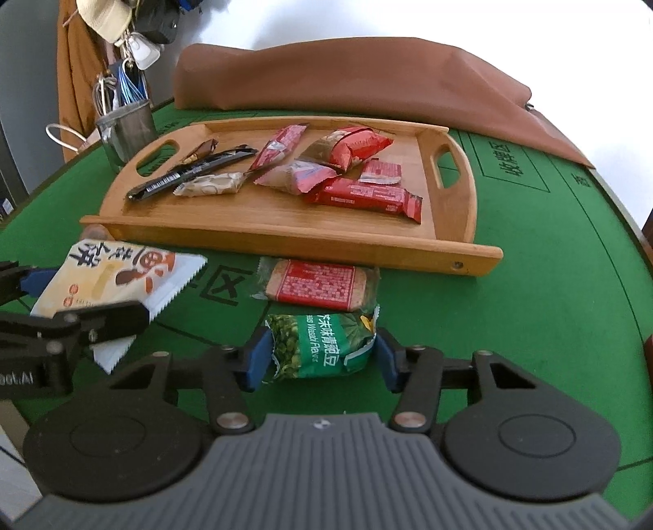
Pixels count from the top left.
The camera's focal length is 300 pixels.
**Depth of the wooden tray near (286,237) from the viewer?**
203 mm

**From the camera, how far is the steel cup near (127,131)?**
331 mm

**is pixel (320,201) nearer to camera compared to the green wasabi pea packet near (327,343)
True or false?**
false

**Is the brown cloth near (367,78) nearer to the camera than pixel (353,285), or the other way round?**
pixel (353,285)

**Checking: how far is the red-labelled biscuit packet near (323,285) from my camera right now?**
197 mm

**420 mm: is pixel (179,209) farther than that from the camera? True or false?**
false

